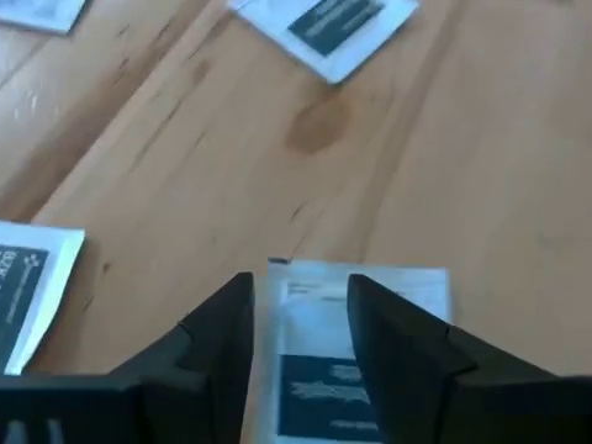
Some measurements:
farther one between the table located at x=514, y=160 and the packet located at x=315, y=376 = The table
z offset the spot at x=186, y=308 from the spot at x=387, y=421 = 3.5 cm
farther from lens, the spot at x=45, y=28 or the spot at x=291, y=252 = The spot at x=45, y=28
farther from camera (the spot at x=78, y=222 vs the spot at x=366, y=137) = The spot at x=366, y=137
the spot at x=503, y=59 depth estimate = 16.2 cm
the packet located at x=315, y=376 to the table located at x=514, y=160 straight line = 10.2 cm
3D distance between the spot at x=291, y=252 and the spot at x=366, y=137 = 5.1 cm
